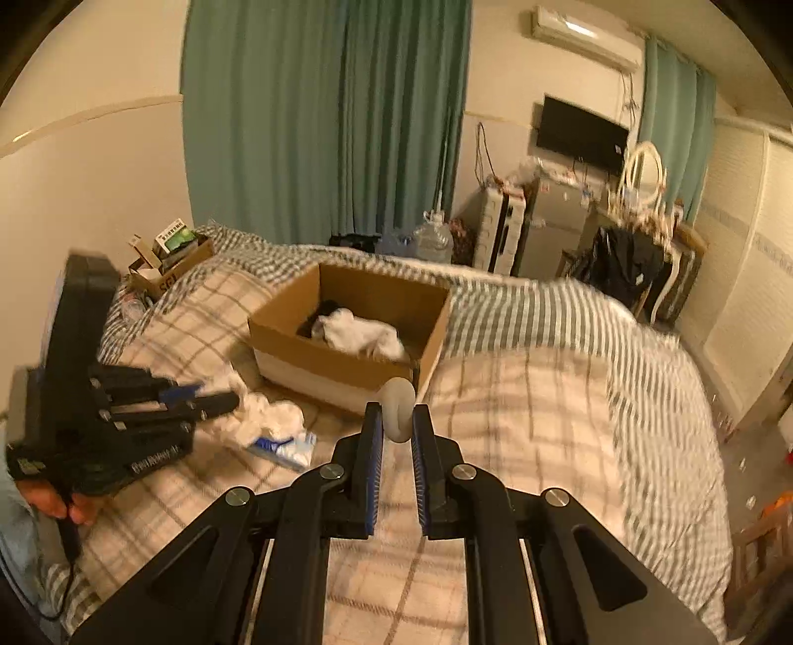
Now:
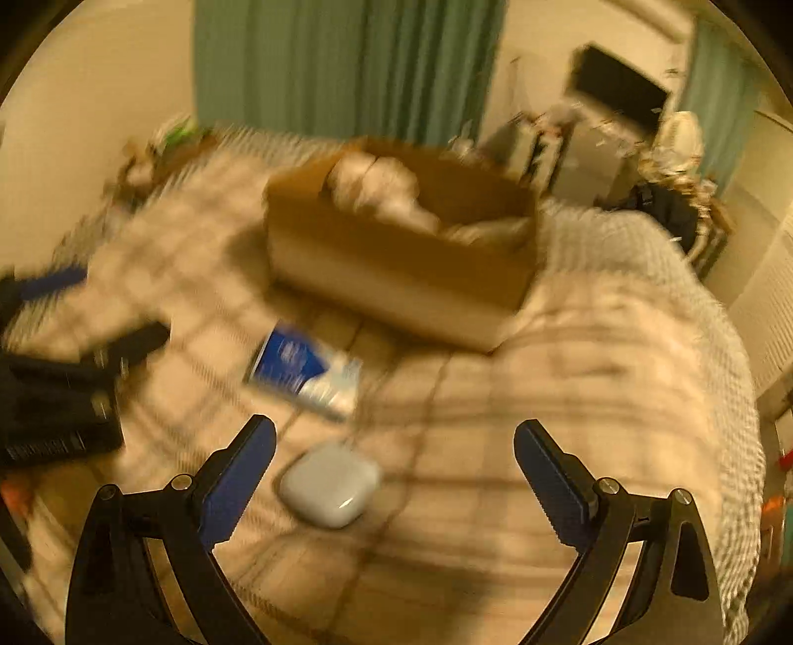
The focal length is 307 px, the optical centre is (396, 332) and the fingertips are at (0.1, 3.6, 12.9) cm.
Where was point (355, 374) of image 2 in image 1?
[313, 442]
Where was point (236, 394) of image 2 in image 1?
[238, 453]
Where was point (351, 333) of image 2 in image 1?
[314, 414]
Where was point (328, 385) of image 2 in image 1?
[294, 448]
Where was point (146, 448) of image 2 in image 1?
[184, 483]
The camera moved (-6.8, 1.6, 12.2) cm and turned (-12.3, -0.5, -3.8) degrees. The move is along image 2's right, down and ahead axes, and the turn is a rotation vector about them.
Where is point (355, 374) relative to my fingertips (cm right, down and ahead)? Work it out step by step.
Same point in image 1: (313, 442)
Lens distortion: too large to triangulate
Depth by eye ≈ 22.3 cm
Right of the camera = (x - centre x) · depth / focal length = (355 - 396) · 22.3 / 307 = -3.0 cm
Down from the camera = (y - centre y) · depth / focal length = (374 - 332) · 22.3 / 307 = 3.1 cm
From the fingertips = (right, down, depth) - fingertips = (-3.0, 3.1, 22.3) - (0.1, 3.6, 12.9) = (-3.1, -0.5, 9.4) cm
Would the fingertips close on that exact spot? no
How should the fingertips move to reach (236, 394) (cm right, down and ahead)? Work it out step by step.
Same point in image 1: (238, 453)
Lens distortion: too large to triangulate
Depth by eye ≈ 17.5 cm
Right of the camera ≈ -10.2 cm
Down from the camera ≈ 3.9 cm
From the fingertips = (right, down, depth) - fingertips = (-10.2, 3.9, 17.5) - (0.1, 3.6, 12.9) = (-10.3, 0.3, 4.6) cm
Would the fingertips close on that exact spot? no
